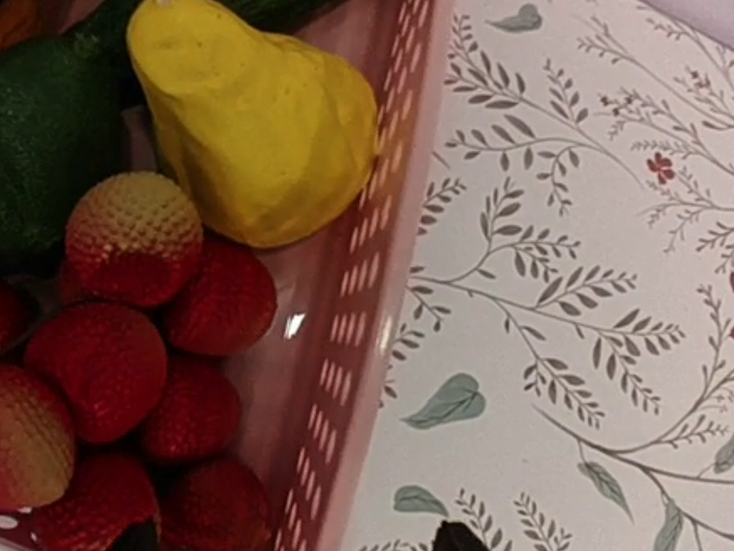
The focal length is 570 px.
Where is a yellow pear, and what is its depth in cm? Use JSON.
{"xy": [264, 116], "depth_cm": 14.8}
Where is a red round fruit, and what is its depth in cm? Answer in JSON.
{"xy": [108, 498], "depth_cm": 13.4}
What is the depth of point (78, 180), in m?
0.15
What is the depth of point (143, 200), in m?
0.14
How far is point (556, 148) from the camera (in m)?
0.22
